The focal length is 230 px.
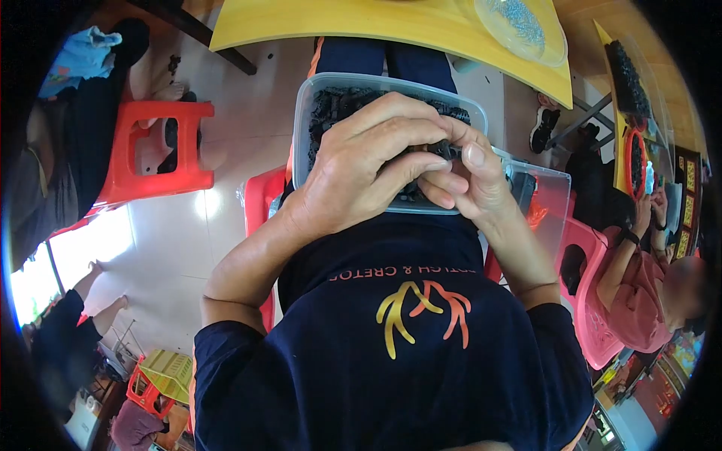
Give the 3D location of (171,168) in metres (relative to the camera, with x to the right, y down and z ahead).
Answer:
(-0.734, -0.250, 0.625)

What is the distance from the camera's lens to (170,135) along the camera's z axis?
0.613 meters

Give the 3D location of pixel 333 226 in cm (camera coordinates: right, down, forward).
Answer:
(-2.4, -0.6, 18.4)

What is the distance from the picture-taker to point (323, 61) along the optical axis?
0.277 metres

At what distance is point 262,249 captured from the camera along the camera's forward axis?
0.213 meters

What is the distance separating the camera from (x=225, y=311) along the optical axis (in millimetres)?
231

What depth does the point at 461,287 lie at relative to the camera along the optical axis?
0.656 ft

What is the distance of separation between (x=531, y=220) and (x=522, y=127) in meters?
0.467

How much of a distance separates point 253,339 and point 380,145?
0.197m

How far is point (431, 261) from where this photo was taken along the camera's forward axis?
0.895 ft

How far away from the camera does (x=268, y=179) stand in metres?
0.332

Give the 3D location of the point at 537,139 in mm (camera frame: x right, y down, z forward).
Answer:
(762, -419, 742)

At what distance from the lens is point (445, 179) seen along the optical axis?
186 millimetres

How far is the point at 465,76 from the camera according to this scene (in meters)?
0.678
